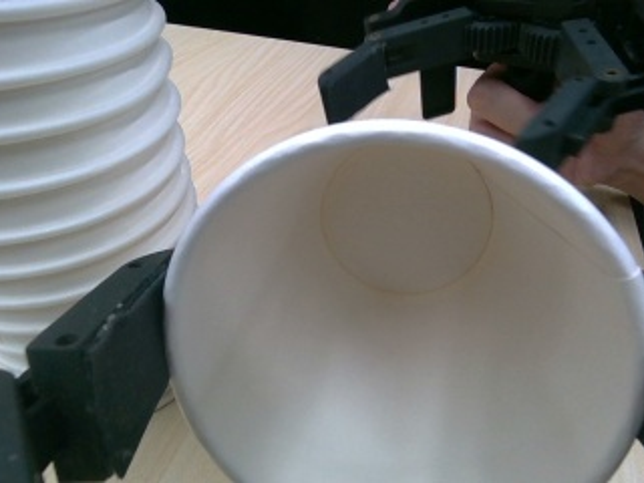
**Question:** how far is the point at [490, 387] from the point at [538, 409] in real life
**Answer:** 11 mm.

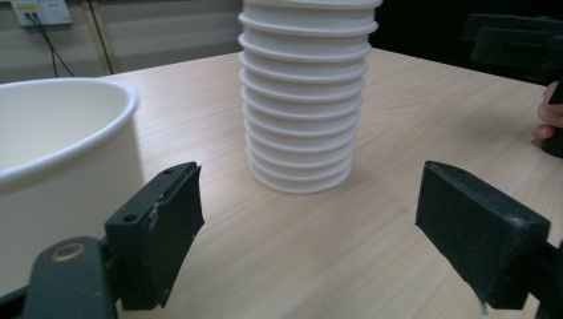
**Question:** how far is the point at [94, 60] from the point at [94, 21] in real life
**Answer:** 165 mm.

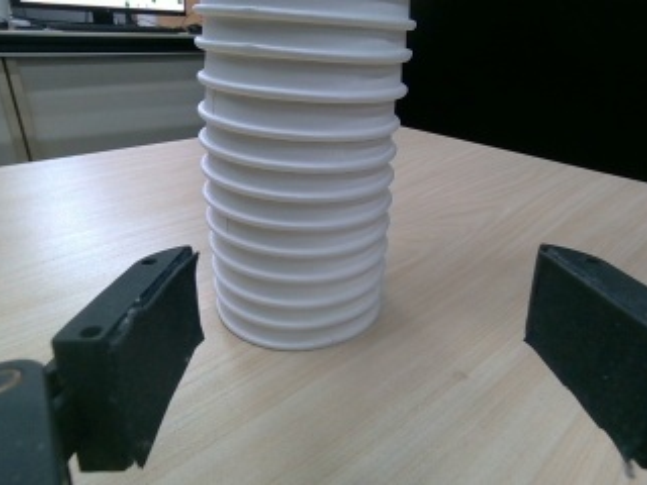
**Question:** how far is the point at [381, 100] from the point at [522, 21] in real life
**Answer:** 649 mm.

